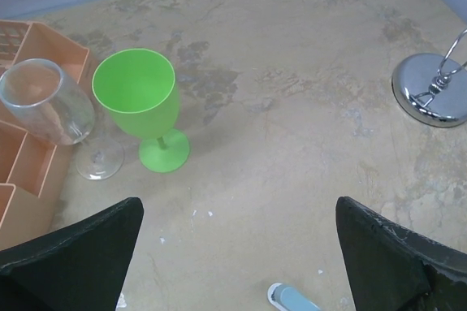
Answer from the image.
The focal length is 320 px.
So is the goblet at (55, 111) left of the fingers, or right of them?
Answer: Easy: left.
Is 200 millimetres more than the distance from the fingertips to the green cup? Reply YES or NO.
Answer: NO
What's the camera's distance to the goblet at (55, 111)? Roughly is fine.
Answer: Approximately 303 millimetres.
